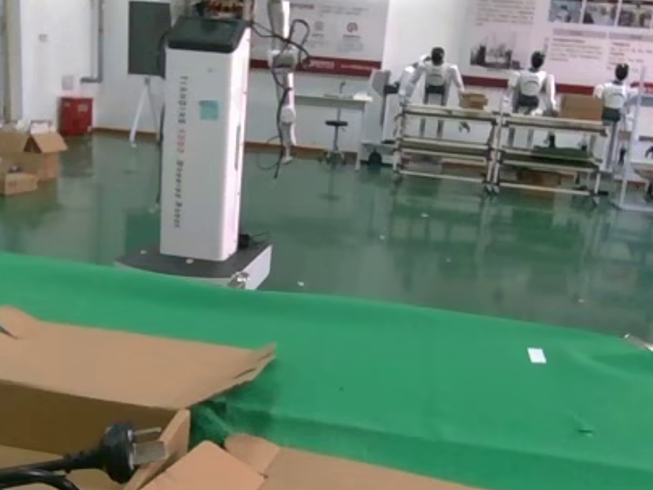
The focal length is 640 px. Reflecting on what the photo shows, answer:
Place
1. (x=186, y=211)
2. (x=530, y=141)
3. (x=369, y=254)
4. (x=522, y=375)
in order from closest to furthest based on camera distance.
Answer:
1. (x=522, y=375)
2. (x=186, y=211)
3. (x=369, y=254)
4. (x=530, y=141)

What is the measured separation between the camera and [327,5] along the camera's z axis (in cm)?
638.5

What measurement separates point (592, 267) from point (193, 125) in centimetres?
274.1

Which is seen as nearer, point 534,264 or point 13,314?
point 13,314

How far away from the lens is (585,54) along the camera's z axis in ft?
20.565

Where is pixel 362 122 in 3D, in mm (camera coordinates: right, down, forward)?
(366, -1251, 6521)

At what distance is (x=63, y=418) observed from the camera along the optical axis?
45.4cm

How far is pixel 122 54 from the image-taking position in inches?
267.84

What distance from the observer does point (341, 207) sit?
16.312 feet

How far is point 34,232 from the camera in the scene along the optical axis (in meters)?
3.789

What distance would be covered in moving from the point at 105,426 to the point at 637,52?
22.567ft

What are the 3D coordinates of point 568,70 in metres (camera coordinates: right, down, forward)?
(2.370, -1.714, 6.317)

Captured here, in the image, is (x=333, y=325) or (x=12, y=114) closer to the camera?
(x=333, y=325)

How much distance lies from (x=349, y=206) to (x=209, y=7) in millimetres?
2598

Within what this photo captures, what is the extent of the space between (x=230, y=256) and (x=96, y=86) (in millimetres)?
5043

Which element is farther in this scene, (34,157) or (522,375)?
(34,157)

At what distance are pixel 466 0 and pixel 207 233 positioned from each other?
4756 mm

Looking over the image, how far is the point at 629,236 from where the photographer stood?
16.035 feet

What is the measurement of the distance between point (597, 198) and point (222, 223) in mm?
4536

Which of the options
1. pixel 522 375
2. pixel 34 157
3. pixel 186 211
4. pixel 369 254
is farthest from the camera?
pixel 34 157

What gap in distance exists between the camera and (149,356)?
608 mm

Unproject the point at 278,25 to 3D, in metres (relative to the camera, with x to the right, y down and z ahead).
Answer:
(-0.207, -0.944, 2.736)

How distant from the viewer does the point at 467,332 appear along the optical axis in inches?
29.74
